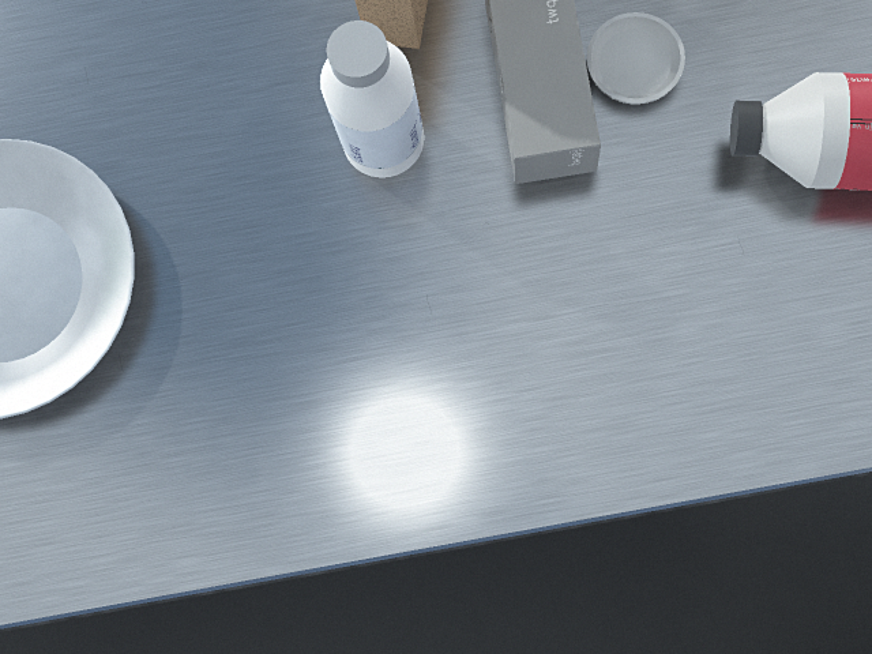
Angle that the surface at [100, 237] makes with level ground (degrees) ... 30
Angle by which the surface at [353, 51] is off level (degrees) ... 0
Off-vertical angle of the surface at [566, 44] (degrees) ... 90
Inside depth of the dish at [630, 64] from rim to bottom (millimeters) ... 7
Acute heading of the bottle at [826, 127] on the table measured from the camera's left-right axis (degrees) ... 4
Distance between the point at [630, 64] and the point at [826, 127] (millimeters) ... 128
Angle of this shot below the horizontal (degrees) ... 77
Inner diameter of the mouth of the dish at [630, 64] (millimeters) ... 51
